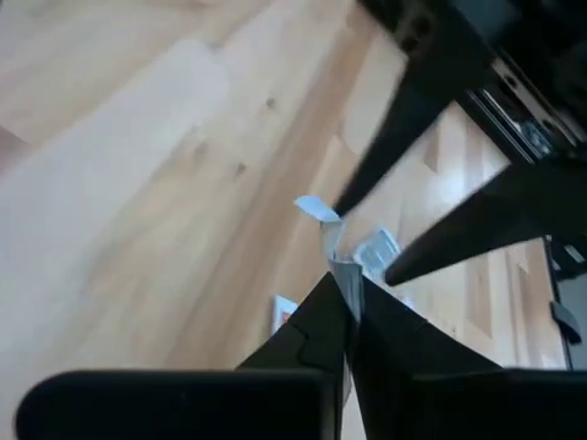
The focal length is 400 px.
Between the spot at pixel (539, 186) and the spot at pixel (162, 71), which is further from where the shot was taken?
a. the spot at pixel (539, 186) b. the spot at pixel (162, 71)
b

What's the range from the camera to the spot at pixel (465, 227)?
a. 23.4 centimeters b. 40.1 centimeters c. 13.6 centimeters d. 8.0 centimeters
c

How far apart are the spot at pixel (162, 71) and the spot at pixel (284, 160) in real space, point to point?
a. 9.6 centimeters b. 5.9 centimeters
a

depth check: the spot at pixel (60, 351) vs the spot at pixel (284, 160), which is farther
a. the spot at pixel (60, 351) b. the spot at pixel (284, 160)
b

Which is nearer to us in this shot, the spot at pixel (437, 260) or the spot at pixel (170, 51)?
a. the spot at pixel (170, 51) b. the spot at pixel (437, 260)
b

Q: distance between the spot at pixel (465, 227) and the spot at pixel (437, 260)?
1.5 centimeters.

